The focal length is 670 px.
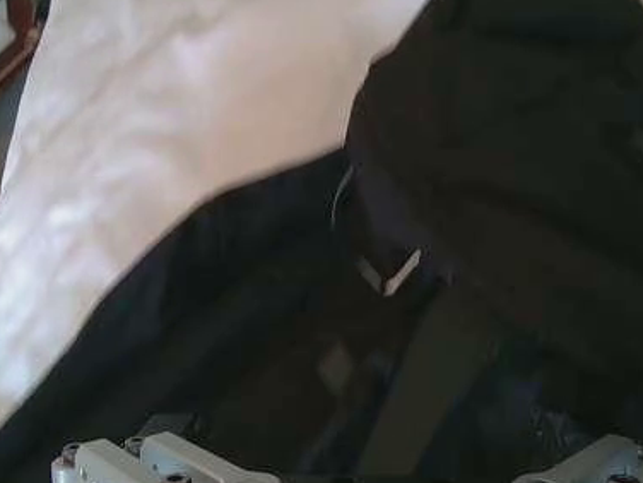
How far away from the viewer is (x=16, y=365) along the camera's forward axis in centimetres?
46.3

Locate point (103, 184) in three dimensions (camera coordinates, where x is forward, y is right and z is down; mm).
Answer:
(502, -161, -42)

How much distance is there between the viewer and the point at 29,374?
17.57 inches

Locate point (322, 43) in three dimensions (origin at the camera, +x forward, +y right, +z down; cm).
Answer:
(41.3, 0.1, -12.0)

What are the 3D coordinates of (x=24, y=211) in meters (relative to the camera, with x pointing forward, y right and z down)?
(0.585, -0.255, -0.025)

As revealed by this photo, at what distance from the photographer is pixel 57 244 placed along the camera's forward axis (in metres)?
0.504

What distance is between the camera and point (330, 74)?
0.396 meters

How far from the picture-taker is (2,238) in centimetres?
59.3

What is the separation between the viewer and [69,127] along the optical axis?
0.614 m

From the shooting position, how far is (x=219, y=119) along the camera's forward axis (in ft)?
1.480

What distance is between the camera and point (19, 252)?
545 millimetres

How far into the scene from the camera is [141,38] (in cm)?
62.4
